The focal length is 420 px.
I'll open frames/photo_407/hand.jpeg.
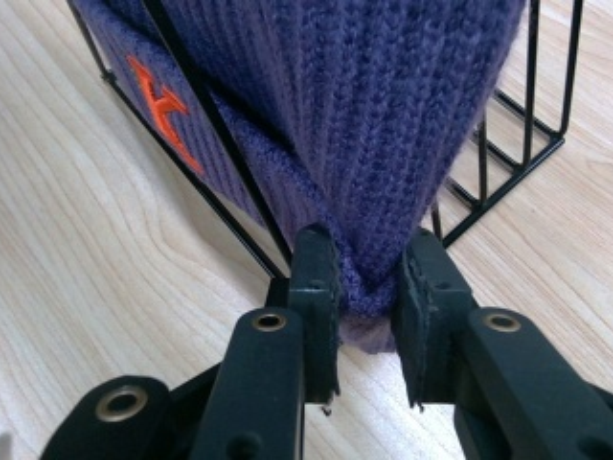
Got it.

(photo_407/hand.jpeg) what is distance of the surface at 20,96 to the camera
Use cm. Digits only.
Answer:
23
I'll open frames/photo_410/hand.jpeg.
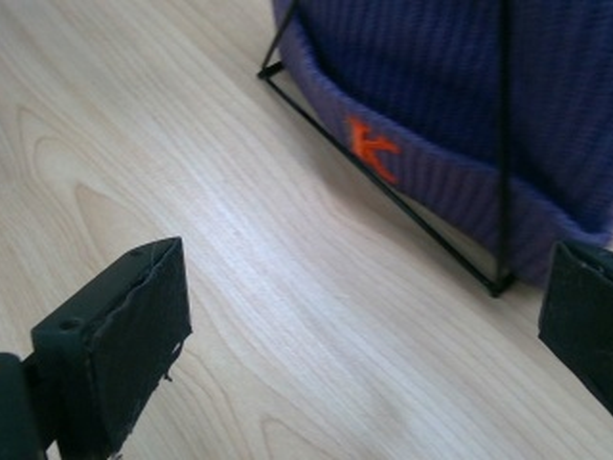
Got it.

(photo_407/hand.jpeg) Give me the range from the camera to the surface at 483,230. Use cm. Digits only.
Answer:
19
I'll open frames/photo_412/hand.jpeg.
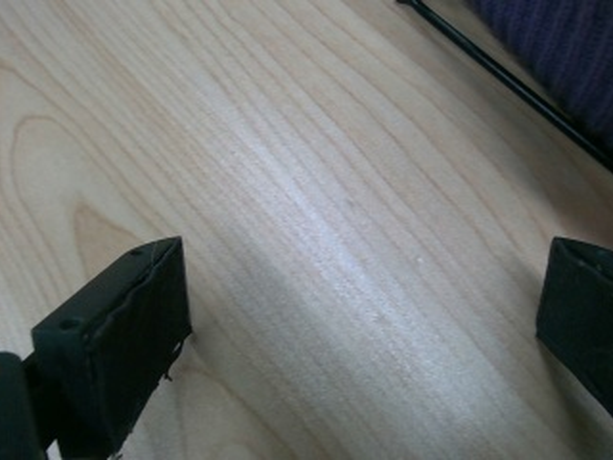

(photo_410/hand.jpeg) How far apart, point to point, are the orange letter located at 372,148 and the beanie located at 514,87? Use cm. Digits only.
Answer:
7
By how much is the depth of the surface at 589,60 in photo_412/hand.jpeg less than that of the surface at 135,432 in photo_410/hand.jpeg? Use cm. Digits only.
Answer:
8
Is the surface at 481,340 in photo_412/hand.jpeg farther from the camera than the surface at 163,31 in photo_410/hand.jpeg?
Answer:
No.
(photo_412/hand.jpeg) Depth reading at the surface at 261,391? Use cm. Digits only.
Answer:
10
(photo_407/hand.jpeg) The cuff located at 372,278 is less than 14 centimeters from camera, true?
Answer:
Yes.
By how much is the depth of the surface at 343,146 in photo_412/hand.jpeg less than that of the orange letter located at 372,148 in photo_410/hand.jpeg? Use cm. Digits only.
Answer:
8
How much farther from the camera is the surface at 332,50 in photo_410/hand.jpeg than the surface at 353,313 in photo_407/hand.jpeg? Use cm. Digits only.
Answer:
12
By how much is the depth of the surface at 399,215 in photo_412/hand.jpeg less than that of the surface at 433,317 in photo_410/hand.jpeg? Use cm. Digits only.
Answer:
8
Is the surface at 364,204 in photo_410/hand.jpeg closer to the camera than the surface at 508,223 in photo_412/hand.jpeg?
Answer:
No.
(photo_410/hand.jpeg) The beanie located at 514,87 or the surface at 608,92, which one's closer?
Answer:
surface at 608,92
